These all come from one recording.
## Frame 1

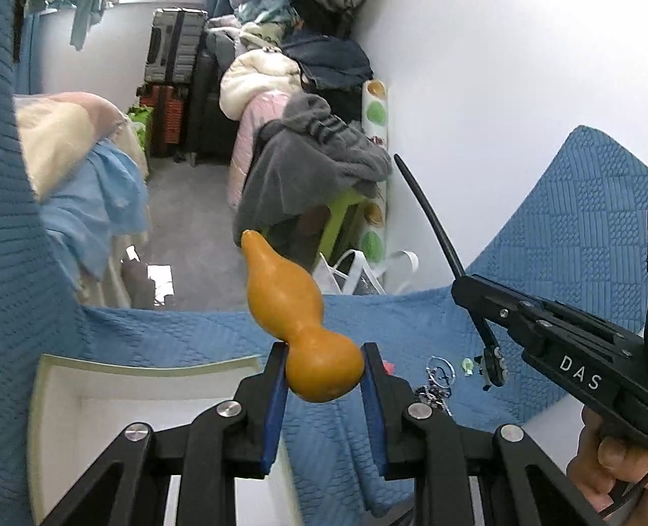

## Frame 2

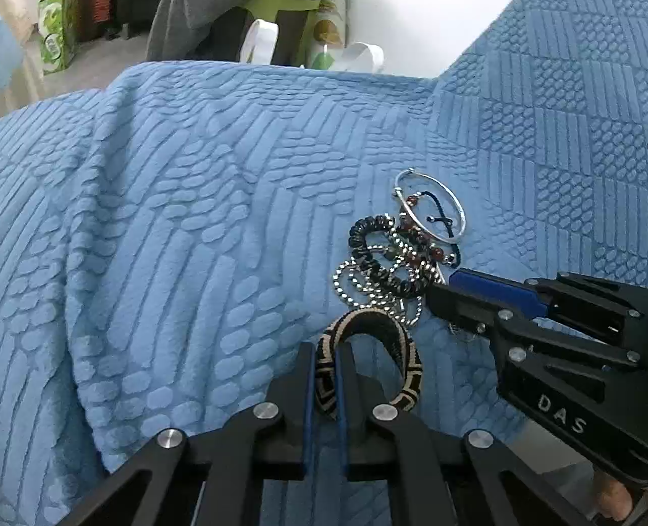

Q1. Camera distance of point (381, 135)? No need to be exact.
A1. approximately 10 inches

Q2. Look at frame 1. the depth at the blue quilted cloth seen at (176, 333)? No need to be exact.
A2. approximately 16 inches

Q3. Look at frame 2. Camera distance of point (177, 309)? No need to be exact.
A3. approximately 5 inches

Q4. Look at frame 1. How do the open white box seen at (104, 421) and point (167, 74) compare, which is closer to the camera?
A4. the open white box seen at (104, 421)

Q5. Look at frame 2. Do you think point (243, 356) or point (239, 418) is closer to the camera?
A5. point (239, 418)

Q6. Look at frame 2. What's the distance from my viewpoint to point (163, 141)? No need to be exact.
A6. approximately 6 inches

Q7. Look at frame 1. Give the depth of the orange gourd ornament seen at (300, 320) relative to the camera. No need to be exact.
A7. approximately 4 inches

